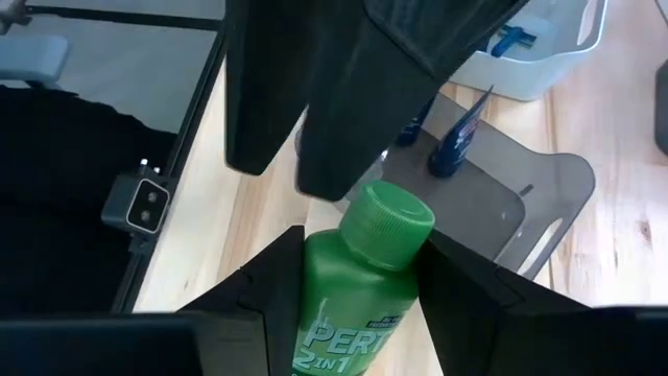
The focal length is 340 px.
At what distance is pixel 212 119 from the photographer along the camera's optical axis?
37.7cm

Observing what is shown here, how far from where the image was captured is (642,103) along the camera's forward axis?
347 millimetres

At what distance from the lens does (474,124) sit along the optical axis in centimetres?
25.8

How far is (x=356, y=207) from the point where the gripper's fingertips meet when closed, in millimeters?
21

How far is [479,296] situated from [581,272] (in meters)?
0.295

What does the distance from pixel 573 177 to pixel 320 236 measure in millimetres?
242

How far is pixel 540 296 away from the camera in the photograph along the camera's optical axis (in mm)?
64

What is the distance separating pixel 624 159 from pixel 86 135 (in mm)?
742

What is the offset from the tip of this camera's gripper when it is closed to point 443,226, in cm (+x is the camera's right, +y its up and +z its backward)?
(9.2, -1.9, -20.4)

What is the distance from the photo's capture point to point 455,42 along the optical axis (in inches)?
3.00

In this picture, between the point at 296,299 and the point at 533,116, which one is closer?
the point at 296,299

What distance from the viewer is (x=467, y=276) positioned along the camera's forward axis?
0.245 ft

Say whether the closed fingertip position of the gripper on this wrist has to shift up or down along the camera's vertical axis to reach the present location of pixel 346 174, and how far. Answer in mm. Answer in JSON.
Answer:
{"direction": "up", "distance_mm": 21}

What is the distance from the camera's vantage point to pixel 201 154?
36.1 centimetres

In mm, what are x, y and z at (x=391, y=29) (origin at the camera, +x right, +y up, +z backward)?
(11, 29, -64)

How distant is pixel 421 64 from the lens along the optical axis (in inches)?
2.85

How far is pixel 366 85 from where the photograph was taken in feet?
0.222

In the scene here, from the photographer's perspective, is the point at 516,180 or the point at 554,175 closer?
the point at 554,175

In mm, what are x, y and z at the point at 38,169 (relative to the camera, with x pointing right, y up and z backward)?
(-471, 25, -539)

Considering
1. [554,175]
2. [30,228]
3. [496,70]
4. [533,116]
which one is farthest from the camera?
[30,228]

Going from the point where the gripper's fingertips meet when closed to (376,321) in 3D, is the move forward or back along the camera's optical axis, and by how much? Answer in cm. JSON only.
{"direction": "back", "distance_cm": 1.8}

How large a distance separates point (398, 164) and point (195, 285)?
224mm

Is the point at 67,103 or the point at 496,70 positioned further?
the point at 67,103

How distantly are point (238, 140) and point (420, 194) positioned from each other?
255mm

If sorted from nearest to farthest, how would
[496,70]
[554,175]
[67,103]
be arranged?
[554,175], [496,70], [67,103]

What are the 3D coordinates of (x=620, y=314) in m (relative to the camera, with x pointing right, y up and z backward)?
(0.035, -0.016, -0.041)

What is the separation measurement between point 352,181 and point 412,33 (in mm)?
33
